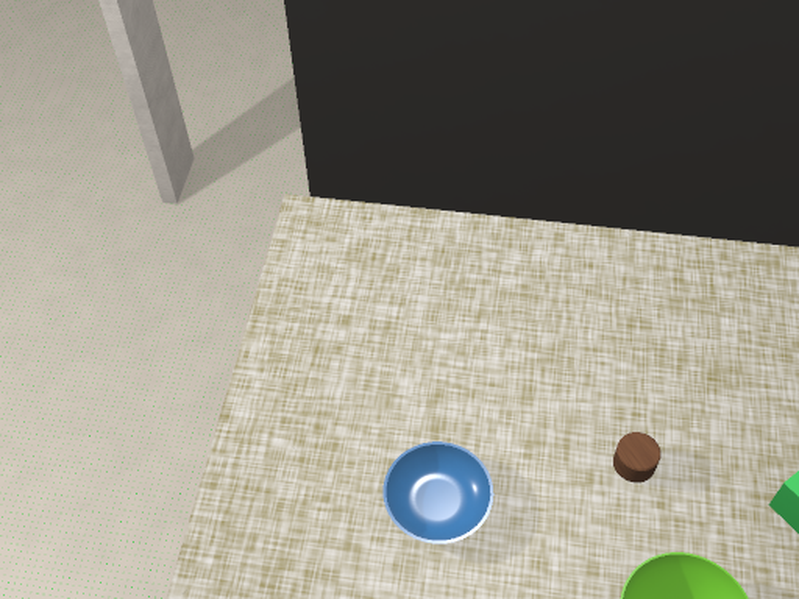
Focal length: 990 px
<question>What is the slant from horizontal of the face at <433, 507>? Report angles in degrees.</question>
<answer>0</answer>
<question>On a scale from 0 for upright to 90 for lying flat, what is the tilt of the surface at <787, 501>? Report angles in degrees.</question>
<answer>0</answer>
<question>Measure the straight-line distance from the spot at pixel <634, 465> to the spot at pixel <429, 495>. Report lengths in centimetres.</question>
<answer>20</answer>
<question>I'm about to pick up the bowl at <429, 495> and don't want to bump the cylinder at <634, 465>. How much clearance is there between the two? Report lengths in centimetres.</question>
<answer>13</answer>
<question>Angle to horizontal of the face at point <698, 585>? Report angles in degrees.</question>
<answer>41</answer>
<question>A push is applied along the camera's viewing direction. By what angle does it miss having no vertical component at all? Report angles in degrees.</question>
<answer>54</answer>
